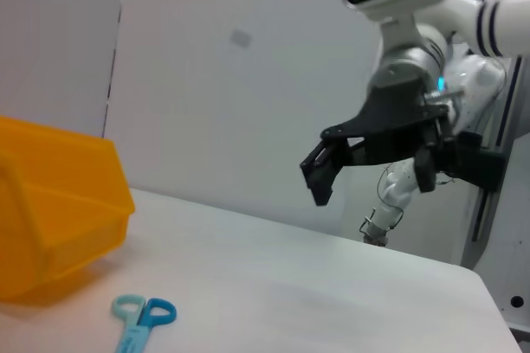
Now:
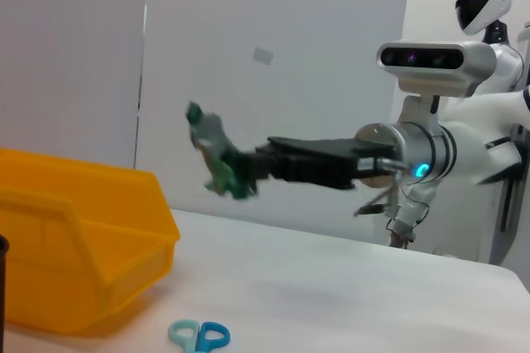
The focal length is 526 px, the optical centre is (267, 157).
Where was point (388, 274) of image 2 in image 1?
[350, 267]
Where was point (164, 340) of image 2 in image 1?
[106, 313]
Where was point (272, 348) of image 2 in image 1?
[219, 328]
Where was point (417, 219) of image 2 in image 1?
[391, 224]
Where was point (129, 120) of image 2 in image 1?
[100, 94]
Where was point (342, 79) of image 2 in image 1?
[320, 68]
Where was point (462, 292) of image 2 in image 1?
[423, 289]
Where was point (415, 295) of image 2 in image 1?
[375, 288]
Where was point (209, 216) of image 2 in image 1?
[175, 199]
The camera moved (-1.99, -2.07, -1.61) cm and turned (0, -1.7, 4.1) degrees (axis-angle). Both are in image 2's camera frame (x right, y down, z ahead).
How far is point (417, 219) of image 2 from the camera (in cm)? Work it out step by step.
Same point in image 1: (391, 224)
Lens distortion: small
Corrected for the turn = (391, 224) rotated by (0, 1.7, -4.1) degrees = (412, 215)
Disparity in x = 412 - 417 = -5 px, too small to triangulate
Depth by eye ~ 202.1 cm
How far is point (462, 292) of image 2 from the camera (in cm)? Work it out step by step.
Same point in image 1: (423, 289)
Lens distortion: small
Corrected for the turn = (423, 289) rotated by (0, 1.7, -4.1) degrees = (449, 278)
Disparity in y = 278 - 292 = -14 px
Pixels from centre = 278 - 157 = 121 px
Depth = (focal length * move down - pixels from centre * move ahead) / disparity = (526 * (-2.07) - 121 * (-1.61)) / (-14) = (-1088.82 - (-194.81)) / (-14) = -894.01 / (-14) = 63.9 cm
